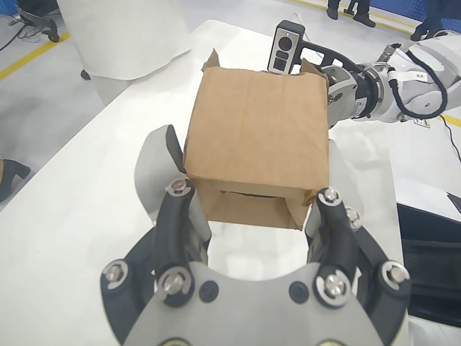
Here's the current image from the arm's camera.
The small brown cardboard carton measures 7.2cm across.
